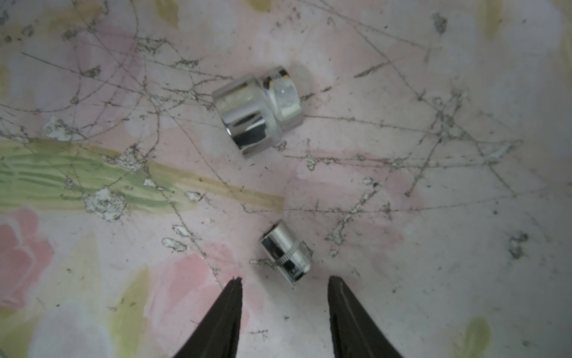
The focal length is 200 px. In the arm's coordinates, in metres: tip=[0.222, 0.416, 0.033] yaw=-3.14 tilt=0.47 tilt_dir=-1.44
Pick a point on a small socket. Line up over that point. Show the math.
Small socket: pixel (286, 250)
Spot straight below the gripper: (286, 271)
Offset right in the picture ≈ 0.000 m
Offset up in the picture ≈ 0.017 m
Picture right, in the arm's axes = (cos(yaw), sin(yaw)) = (cos(-3.14), sin(-3.14)) = (-1.000, -0.002)
Picture up, in the arm's axes = (-sin(yaw), cos(yaw)) = (0.002, -1.000)
Move = offset right * picture right + offset up * picture up = 0.000 * (-1.000, -0.002) + 0.017 * (0.002, -1.000) = (0.000, -0.017) m
New position = tip + move = (0.222, 0.416) + (0.000, -0.017) = (0.222, 0.399) m
Distance to move = sqrt(0.000^2 + (-0.017)^2) = 0.017 m
Lined up already (within 0.02 m)? 0.017 < 0.02, so yes
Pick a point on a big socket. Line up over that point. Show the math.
Big socket: pixel (258, 109)
Spot straight below the gripper: (286, 271)
Offset right in the picture ≈ -0.011 m
Offset up in the picture ≈ 0.075 m
Picture right, in the arm's axes = (cos(yaw), sin(yaw)) = (cos(-3.14), sin(-3.14)) = (-1.000, -0.002)
Picture up, in the arm's axes = (-sin(yaw), cos(yaw)) = (0.002, -1.000)
Move = offset right * picture right + offset up * picture up = -0.011 * (-1.000, -0.002) + 0.075 * (0.002, -1.000) = (0.011, -0.075) m
New position = tip + move = (0.222, 0.416) + (0.011, -0.075) = (0.233, 0.341) m
Distance to move = sqrt(0.011^2 + (-0.075)^2) = 0.076 m
Lined up already (within 0.02 m)? 0.076 >= 0.02, so no
